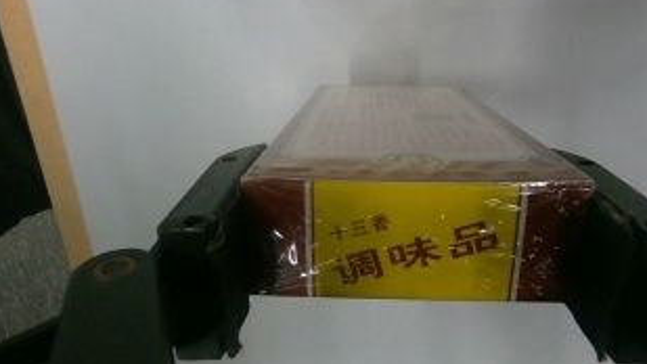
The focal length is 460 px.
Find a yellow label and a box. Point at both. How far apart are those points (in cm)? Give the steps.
Yellow label: pixel (413, 239), depth ≈ 6.7 cm
Box: pixel (413, 199), depth ≈ 6.5 cm
Gap in the image plane ≈ 0.6 cm
Depth gap = 6.7 - 6.5 = 0.2 cm
Distance = √(gap in the image plane² + depth gap²) = √(0.6² + 0.2²) = 0.6 cm
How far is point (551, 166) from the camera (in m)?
0.076
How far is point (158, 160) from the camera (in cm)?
24.2
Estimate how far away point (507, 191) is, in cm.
6.5
